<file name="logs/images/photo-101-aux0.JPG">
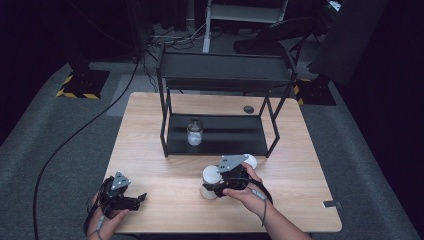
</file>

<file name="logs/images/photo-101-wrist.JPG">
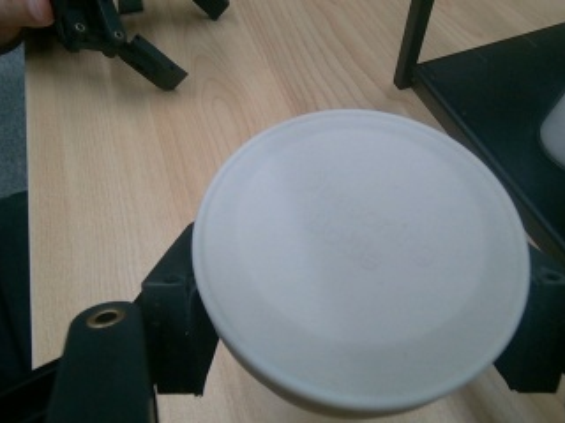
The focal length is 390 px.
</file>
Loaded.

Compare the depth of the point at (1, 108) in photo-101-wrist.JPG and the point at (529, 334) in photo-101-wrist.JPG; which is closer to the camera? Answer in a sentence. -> That's the point at (529, 334) in photo-101-wrist.JPG.
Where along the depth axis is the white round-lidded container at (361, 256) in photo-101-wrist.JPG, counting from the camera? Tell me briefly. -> Close to 6.9 cm.
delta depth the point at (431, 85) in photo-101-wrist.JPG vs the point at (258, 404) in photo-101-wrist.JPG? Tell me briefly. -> Estimated 9.1 cm.
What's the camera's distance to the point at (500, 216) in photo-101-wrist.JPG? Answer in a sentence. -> The point at (500, 216) in photo-101-wrist.JPG sits about 7.1 cm away.
